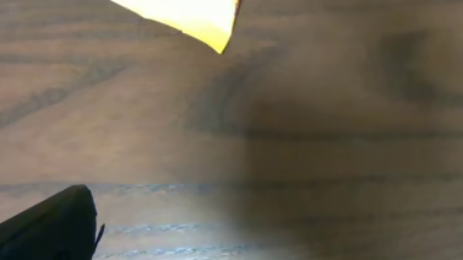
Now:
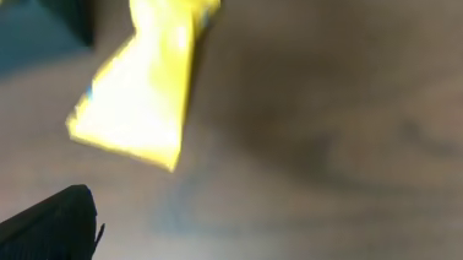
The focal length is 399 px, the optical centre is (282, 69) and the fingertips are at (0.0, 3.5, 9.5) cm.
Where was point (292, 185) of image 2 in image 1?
[365, 89]
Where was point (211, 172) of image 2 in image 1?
[265, 63]
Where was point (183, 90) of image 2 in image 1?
out of view
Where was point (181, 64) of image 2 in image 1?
out of view
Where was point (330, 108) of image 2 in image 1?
[417, 3]
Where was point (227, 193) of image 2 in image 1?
[283, 89]
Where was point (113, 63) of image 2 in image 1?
out of view
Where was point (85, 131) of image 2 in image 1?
out of view
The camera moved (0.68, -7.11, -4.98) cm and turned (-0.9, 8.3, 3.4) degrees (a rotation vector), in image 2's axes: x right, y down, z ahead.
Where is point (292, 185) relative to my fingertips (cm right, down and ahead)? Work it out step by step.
Match in image 1: (365, 89)
Lens distortion: small
With the camera's turn undone = (365, 89) rotated by (0.9, -8.3, -3.4) degrees = (307, 79)
Shift in y = 79 - 185 = -106 px
Pixels from centre = 79 - 69 = 10 px
Depth = (focal length * move down - pixels from centre * move ahead) / shift = (399 * (-7.11) - 10 * (-4.98)) / (-106) = (-2836.89 - (-49.8)) / (-106) = -2787.09 / (-106) = 26.3 cm
Right of the camera = (x - centre x) * depth / focal length = (292 - 282) * 26.3 / 399 = 0.7 cm
Down from the camera = (y - centre y) * depth / focal length = (185 - 69) * 26.3 / 399 = 7.6 cm
Offset = (right, down, depth) - fingertips = (0.7, 7.6, 26.3) - (0.0, 3.5, 9.5) = (0.7, 4.1, 16.8) cm
Between the fingers? no
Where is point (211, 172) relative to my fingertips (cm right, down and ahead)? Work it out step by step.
Match in image 1: (265, 63)
Lens distortion: small
With the camera's turn undone = (265, 63) rotated by (0.9, -8.3, -3.4) degrees = (206, 59)
Shift in y = 59 - 172 = -113 px
Pixels from centre = 59 - 69 = -10 px
Depth = (focal length * move down - pixels from centre * move ahead) / shift = (399 * (-7.11) - (-10) * (-4.98)) / (-113) = (-2836.89 - 49.8) / (-113) = -2886.69 / (-113) = 25.5 cm
Right of the camera = (x - centre x) * depth / focal length = (211 - 282) * 25.5 / 399 = -4.5 cm
Down from the camera = (y - centre y) * depth / focal length = (172 - 69) * 25.5 / 399 = 6.6 cm
Offset = (right, down, depth) - fingertips = (-4.5, 6.6, 25.5) - (0.0, 3.5, 9.5) = (-4.5, 3.1, 16.0) cm
Between the fingers? no
